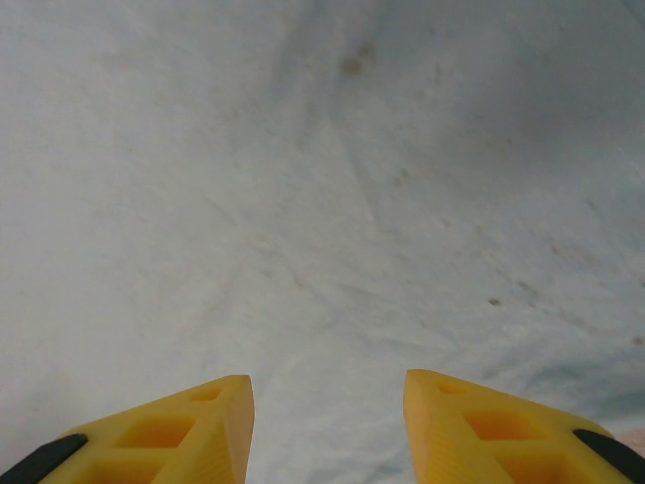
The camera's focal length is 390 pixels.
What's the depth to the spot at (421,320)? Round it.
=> 16 cm
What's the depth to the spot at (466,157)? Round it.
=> 13 cm
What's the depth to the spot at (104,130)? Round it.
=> 20 cm
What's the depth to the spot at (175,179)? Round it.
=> 19 cm
